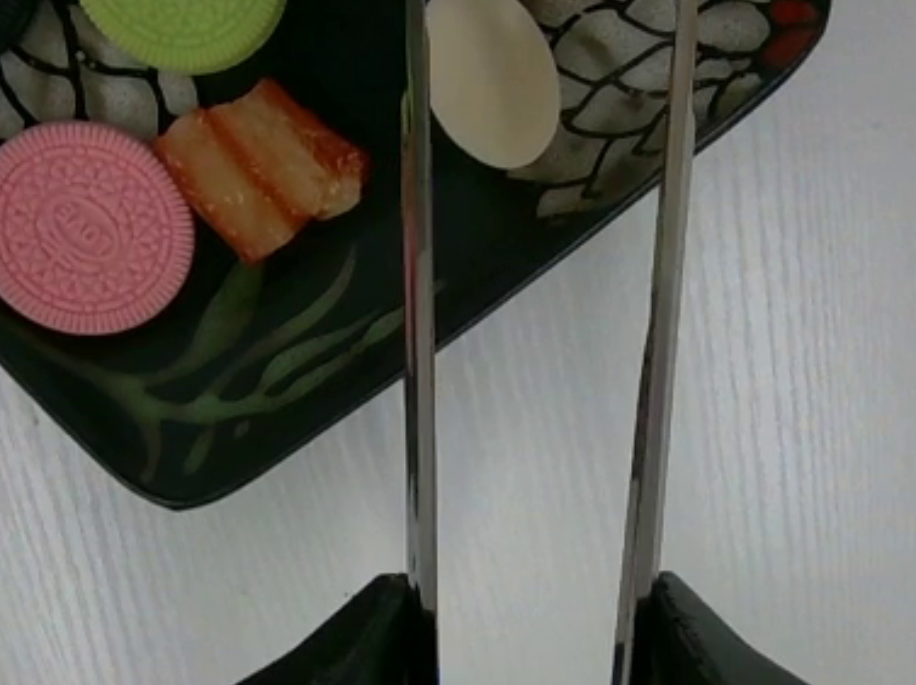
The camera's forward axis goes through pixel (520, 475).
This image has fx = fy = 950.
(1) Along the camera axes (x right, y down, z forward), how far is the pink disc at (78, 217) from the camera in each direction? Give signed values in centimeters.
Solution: -9.3, -5.4, 19.8
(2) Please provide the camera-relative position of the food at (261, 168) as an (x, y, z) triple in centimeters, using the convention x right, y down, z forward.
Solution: -5.6, -6.6, 20.3
